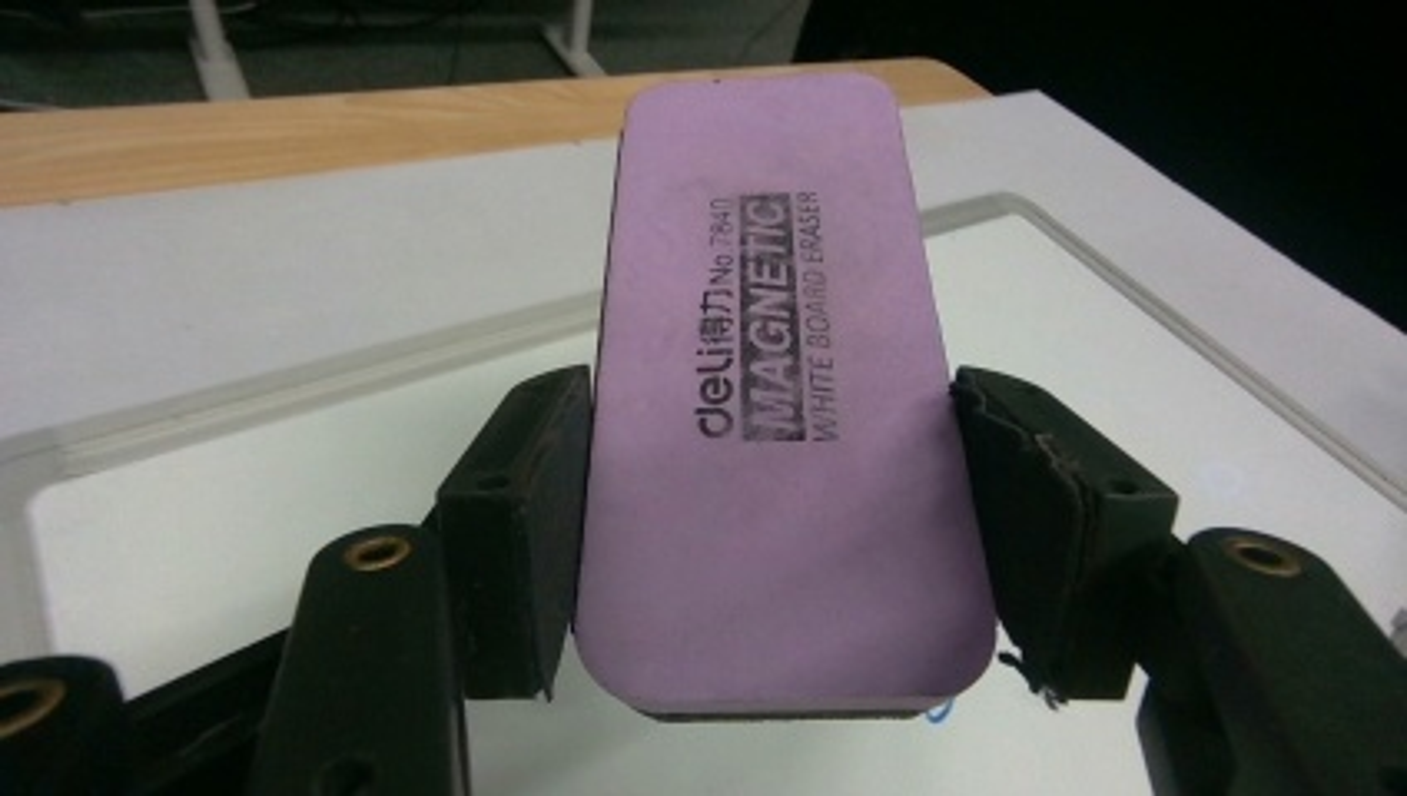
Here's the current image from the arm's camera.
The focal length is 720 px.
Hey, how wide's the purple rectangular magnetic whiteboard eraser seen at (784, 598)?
1.7 inches.
